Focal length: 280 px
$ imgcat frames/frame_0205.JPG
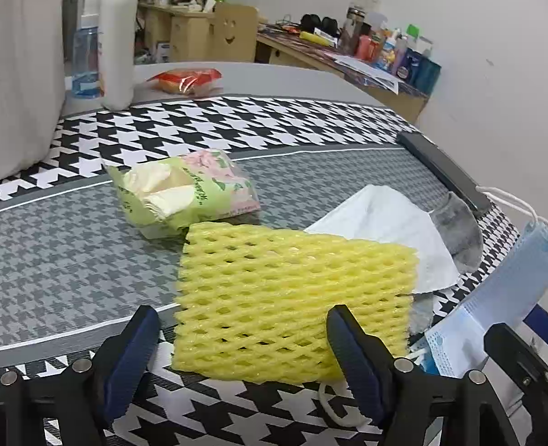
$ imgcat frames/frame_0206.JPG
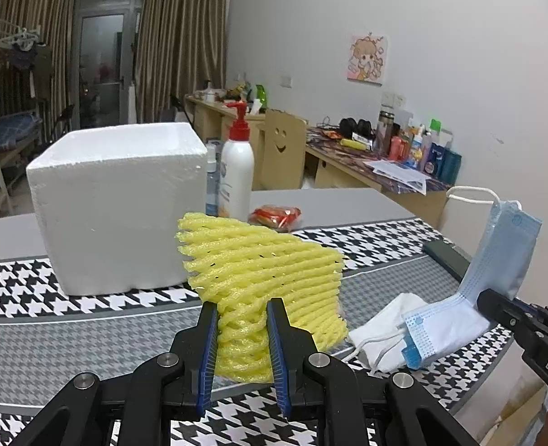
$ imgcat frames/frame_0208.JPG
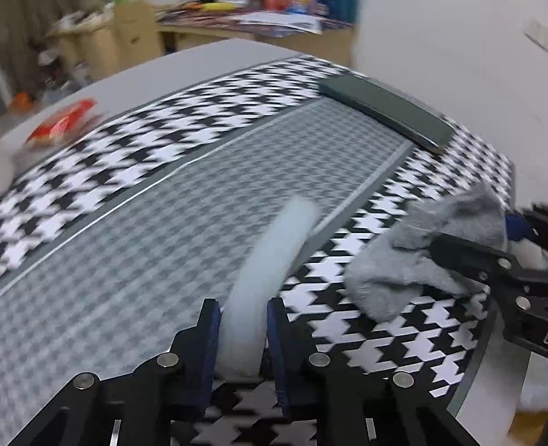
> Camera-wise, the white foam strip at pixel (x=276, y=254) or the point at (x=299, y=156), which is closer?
the white foam strip at pixel (x=276, y=254)
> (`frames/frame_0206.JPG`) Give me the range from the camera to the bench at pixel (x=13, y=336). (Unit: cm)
approximately 17.7cm
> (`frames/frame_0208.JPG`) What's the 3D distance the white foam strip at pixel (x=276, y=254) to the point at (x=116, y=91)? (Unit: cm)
approximately 31.3cm
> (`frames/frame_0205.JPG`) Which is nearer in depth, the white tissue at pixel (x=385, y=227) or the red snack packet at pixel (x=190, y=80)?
the white tissue
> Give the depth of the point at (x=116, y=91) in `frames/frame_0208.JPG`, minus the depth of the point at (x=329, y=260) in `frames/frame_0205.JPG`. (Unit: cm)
17.6cm
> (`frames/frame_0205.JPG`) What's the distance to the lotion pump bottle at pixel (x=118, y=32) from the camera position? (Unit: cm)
approximately 18.0cm
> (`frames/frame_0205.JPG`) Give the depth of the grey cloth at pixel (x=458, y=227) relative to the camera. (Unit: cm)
approximately 17.9cm
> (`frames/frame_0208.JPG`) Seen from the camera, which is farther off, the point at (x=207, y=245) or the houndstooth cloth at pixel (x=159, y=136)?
the houndstooth cloth at pixel (x=159, y=136)
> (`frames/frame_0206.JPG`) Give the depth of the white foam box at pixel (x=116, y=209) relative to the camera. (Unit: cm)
approximately 22.9cm
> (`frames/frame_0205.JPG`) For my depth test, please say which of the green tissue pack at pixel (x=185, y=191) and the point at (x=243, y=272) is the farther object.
the green tissue pack at pixel (x=185, y=191)
